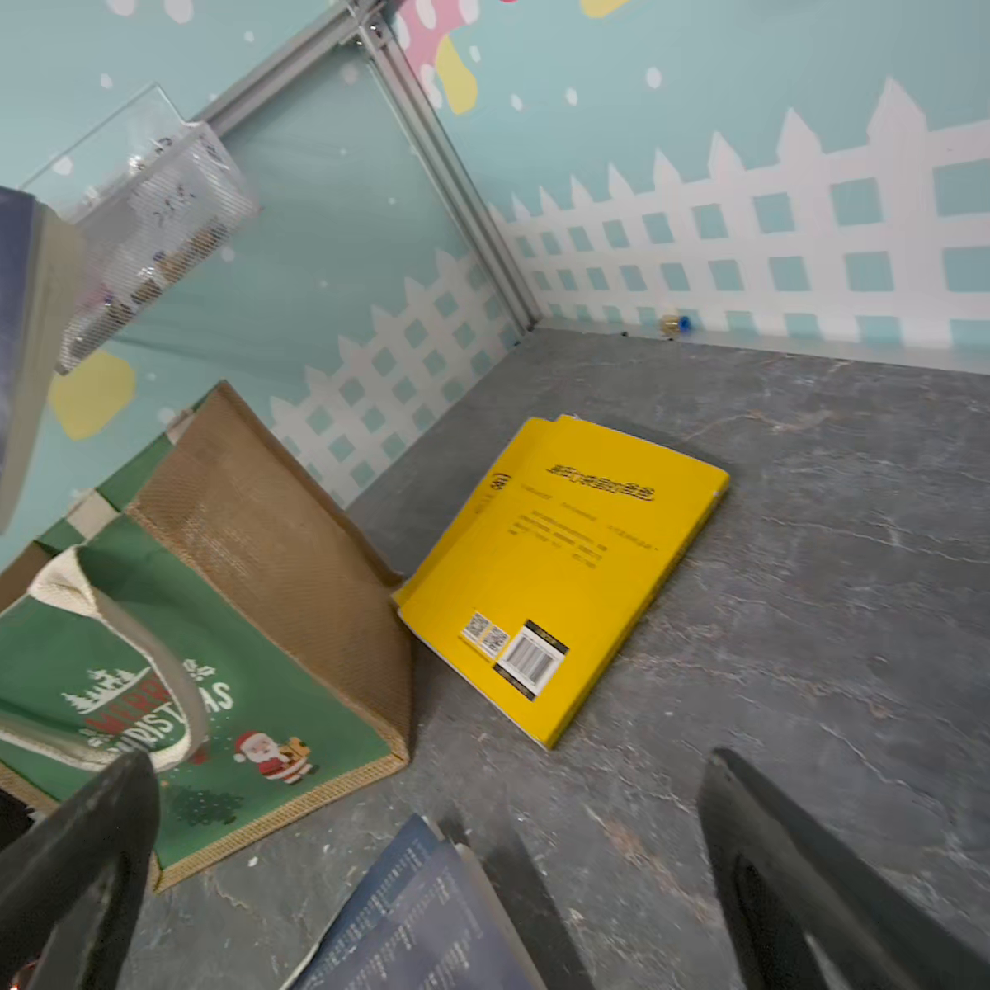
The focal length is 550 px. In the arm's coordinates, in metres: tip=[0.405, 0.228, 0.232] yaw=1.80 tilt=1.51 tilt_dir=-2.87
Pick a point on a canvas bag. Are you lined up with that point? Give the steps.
Canvas bag: pixel (210, 685)
Spot straight below the gripper: below the image
Gap right in the image ≈ -0.230 m
Gap up in the image ≈ 0.187 m
Image right, in the arm's axes = (cos(yaw), sin(yaw)) = (cos(1.80), sin(1.80)) = (-0.227, 0.974)
Image up, in the arm's axes = (-sin(yaw), cos(yaw)) = (-0.974, -0.227)
Move = gap right × image right + gap up × image up = -0.230 × (-0.227, 0.974) + 0.187 × (-0.974, -0.227) = (-0.130, -0.266) m
Target = tip + move = (0.405, 0.228) + (-0.130, -0.266) = (0.275, -0.038) m
Distance to move = √((-0.130)² + (-0.266)²) = 0.296 m
Lined up (within 0.02 m)? 0.296 ≥ 0.02, so no
